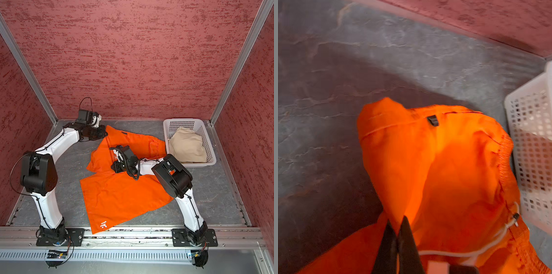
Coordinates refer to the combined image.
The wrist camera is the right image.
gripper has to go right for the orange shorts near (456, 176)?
Yes.
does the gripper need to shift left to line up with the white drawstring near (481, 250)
No.
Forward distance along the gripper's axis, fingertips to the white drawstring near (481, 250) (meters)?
0.10 m.
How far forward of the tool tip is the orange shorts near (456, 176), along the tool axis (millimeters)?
171 mm.
